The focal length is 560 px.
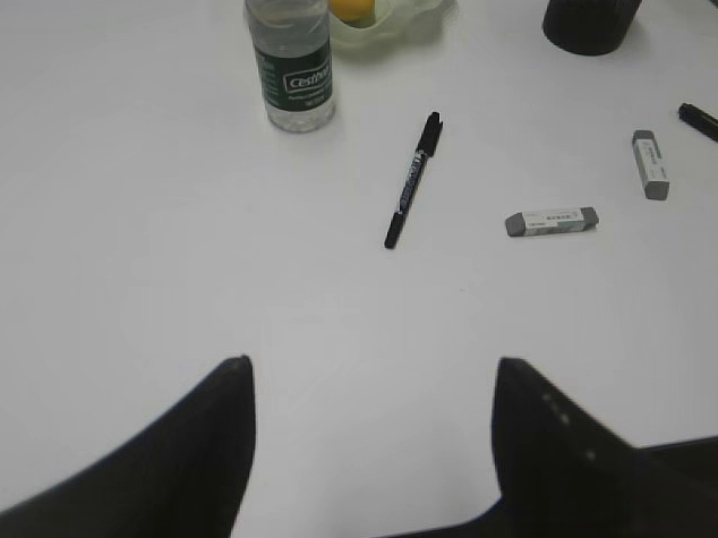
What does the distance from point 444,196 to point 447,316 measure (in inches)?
4.09

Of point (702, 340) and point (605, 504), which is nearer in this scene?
point (605, 504)

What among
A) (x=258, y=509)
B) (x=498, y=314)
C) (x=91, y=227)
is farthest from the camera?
(x=91, y=227)

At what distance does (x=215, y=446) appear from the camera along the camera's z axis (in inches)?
3.76

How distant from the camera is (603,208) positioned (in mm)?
427

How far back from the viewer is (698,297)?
0.387m

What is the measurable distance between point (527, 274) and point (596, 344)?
6.4 cm

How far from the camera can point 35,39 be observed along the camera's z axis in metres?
0.528

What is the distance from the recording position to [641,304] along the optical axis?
1.260 feet

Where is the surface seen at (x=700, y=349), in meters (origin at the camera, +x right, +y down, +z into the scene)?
(0.222, 0.052, 0.367)

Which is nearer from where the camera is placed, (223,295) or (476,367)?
(476,367)

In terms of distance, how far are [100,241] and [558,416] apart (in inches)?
15.20

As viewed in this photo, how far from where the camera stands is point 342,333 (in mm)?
371

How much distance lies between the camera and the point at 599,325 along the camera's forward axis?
375mm

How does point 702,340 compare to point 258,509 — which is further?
point 702,340

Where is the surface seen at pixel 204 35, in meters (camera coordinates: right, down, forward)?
(-0.149, -0.224, 0.532)

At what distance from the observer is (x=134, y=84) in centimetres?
49.6

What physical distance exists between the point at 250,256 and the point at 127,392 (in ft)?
0.389

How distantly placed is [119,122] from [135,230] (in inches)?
4.62

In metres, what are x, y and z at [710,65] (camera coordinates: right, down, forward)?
(0.327, -0.190, 0.515)

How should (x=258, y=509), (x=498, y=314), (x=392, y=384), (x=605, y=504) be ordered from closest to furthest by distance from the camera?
(x=605, y=504) < (x=258, y=509) < (x=392, y=384) < (x=498, y=314)

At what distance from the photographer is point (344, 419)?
1.121 ft

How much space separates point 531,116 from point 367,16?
0.191 meters
